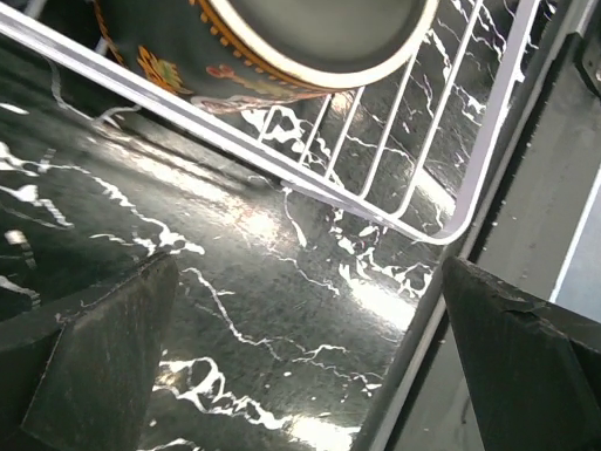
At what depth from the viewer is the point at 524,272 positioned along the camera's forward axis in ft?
1.379

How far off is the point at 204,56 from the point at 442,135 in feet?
0.831

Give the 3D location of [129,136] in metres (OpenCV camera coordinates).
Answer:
(-0.089, -0.046, 0.238)

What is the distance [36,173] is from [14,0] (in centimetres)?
7.9

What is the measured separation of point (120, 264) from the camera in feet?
0.794

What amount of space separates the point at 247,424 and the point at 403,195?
190mm

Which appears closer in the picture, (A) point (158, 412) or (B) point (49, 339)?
(B) point (49, 339)

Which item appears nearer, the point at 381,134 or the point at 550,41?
the point at 381,134

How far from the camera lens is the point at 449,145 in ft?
1.183

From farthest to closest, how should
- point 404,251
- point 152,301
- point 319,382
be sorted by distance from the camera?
point 404,251, point 319,382, point 152,301

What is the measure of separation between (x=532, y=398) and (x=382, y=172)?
248 mm

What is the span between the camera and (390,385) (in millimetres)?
354

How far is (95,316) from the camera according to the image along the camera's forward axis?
9.6cm

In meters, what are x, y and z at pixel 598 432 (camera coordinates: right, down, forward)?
(0.046, 0.032, 0.070)

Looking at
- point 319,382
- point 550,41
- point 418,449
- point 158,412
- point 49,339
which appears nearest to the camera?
point 49,339

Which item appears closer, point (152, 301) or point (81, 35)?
point (152, 301)

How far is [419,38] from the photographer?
15.9cm

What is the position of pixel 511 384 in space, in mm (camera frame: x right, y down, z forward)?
(47, 35, 100)

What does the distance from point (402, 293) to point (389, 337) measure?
0.035 m

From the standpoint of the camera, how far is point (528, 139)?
0.414 meters

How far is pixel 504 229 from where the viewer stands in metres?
0.402

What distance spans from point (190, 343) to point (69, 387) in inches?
7.23

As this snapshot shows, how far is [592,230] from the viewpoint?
481 mm
